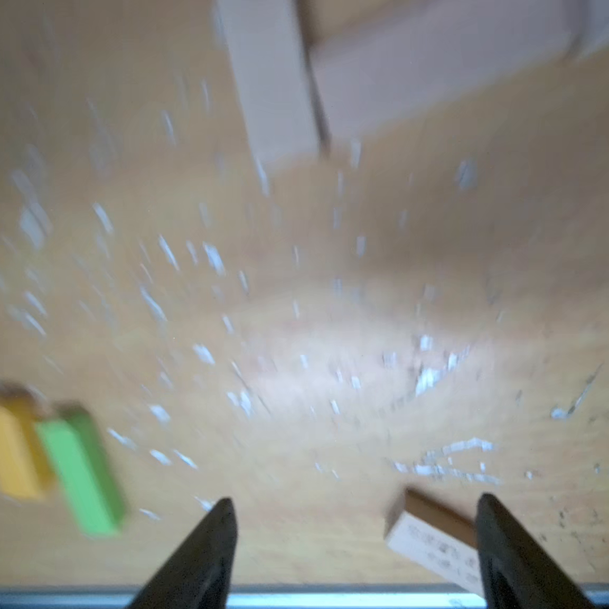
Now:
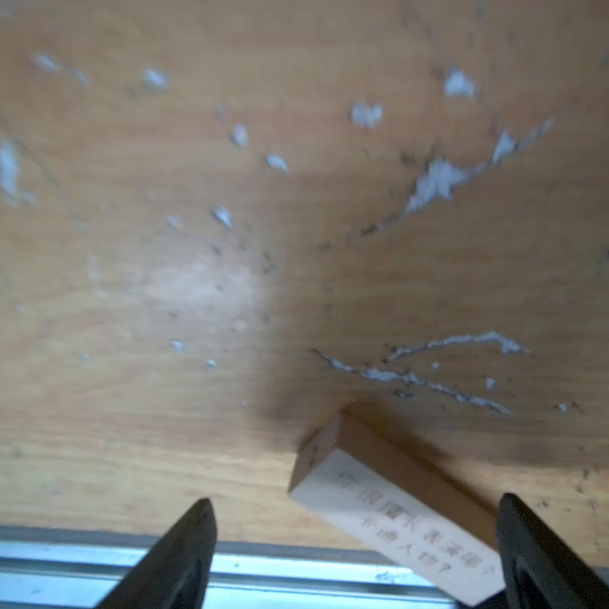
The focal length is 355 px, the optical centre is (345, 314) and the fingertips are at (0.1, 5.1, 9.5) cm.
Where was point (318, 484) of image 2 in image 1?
[398, 535]
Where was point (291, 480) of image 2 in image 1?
[384, 536]
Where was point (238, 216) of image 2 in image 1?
[341, 404]
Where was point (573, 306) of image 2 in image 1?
[512, 421]
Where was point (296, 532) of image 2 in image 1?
[394, 573]
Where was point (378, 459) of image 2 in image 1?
[430, 517]
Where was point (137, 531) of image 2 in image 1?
[299, 581]
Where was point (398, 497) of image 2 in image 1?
[444, 539]
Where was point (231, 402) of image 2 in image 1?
[346, 494]
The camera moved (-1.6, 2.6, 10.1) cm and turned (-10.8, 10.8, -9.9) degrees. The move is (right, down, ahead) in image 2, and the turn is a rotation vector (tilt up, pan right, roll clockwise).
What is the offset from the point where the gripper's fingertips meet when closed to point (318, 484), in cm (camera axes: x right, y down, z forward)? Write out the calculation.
Match in image 1: (398, 535)
Lens distortion: small, but non-square pixels can throw off triangulation
Depth by eye ≈ 10.1 cm
Right of the camera ≈ -0.8 cm
Down from the camera ≈ 4.5 cm
Offset = (right, down, depth) − fingertips = (-0.8, 4.5, 10.1) − (0.1, 5.1, 9.5) = (-0.9, -0.6, 0.6) cm
Between the fingers? maybe
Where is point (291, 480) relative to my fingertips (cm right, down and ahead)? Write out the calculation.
Match in image 1: (384, 536)
Lens distortion: small, but non-square pixels can throw off triangulation
Depth by eye ≈ 10.7 cm
Right of the camera ≈ -1.6 cm
Down from the camera ≈ 4.7 cm
Offset = (right, down, depth) − fingertips = (-1.6, 4.7, 10.7) − (0.1, 5.1, 9.5) = (-1.7, -0.4, 1.2) cm
Between the fingers? maybe
